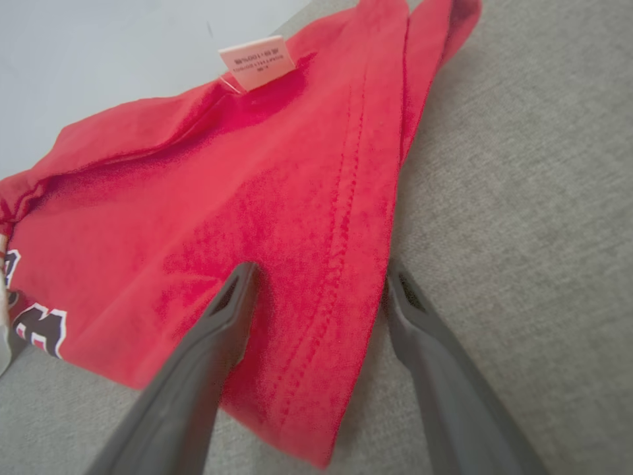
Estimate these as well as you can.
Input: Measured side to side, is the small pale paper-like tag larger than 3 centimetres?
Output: No
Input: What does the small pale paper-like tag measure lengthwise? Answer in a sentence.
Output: Along its longest axis, the small pale paper-like tag measures 2.6 centimetres.
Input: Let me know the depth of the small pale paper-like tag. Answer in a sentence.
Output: From the lens, the small pale paper-like tag is about 12.9 centimetres away.
